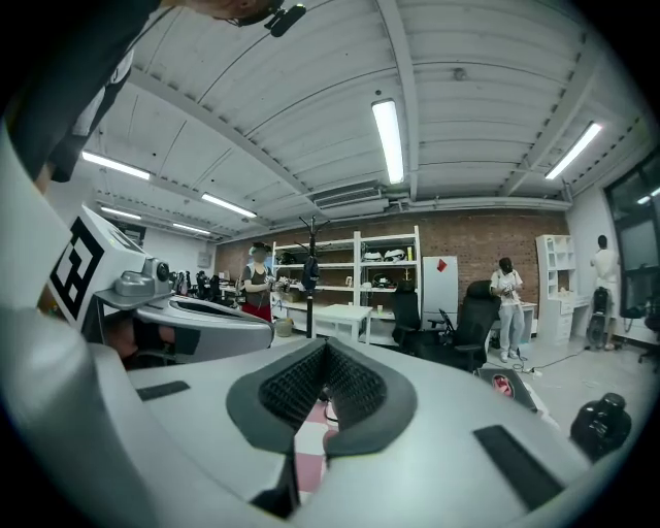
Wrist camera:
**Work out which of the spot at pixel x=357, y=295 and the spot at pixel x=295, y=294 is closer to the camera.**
spot at pixel x=357, y=295

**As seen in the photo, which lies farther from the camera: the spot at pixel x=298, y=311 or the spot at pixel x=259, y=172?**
spot at pixel x=298, y=311

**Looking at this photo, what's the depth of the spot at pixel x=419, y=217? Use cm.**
283

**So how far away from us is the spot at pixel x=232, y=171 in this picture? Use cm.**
226

